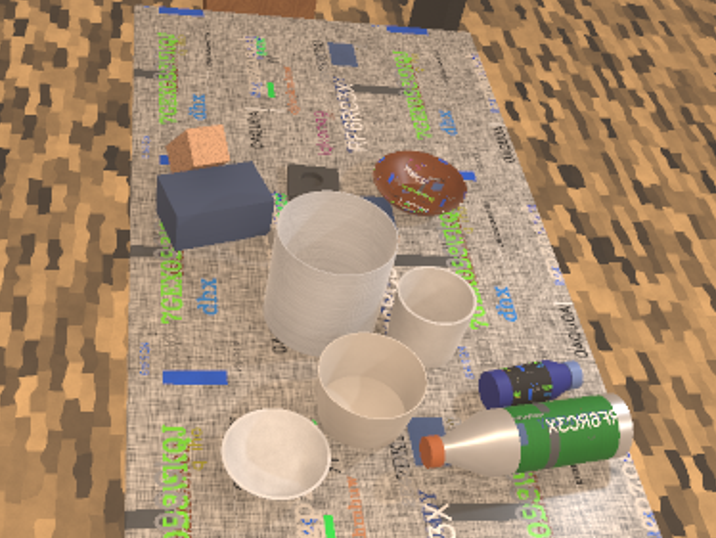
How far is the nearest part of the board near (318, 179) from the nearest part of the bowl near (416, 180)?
Roughly 4.3 centimeters
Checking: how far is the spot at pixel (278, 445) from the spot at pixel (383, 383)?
Roughly 13.7 centimeters
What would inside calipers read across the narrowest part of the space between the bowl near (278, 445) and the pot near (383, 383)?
Roughly 1.5 centimeters
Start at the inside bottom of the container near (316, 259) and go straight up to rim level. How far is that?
Roughly 11.6 centimeters
